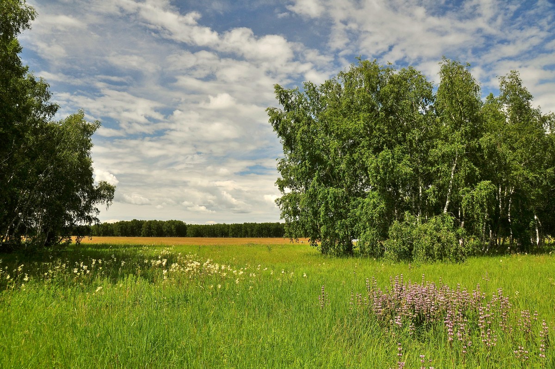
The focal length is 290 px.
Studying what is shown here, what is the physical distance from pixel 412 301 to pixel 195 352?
4.27 meters

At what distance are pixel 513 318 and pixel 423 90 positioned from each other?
18346mm

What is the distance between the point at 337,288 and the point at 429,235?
10.9m

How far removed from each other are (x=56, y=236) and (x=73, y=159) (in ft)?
23.0

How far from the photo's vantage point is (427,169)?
19.1 meters

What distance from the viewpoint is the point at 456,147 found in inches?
692

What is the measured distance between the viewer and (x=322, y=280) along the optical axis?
9914mm

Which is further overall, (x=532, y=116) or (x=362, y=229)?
(x=532, y=116)

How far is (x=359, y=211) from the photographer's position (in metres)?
18.8

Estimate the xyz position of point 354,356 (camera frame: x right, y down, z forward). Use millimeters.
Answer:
(1117, 2507, 4188)

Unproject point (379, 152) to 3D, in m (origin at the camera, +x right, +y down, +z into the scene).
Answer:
(7.45, -2.36, 21.05)

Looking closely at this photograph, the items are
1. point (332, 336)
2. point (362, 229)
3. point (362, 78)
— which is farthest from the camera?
point (362, 78)

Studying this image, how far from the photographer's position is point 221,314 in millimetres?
6016

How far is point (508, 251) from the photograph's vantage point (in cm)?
2459

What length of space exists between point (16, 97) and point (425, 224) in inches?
883

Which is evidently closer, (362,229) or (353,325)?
(353,325)

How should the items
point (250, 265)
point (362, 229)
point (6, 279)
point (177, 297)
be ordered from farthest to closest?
point (362, 229) → point (250, 265) → point (6, 279) → point (177, 297)

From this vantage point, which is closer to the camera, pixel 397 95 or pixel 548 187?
pixel 397 95

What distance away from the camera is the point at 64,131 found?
20.7m

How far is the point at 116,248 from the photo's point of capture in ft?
94.2

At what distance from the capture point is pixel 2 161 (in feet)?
43.9

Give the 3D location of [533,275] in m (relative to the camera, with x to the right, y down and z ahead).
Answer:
(9.78, 3.48, 10.95)

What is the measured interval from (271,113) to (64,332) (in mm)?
22635
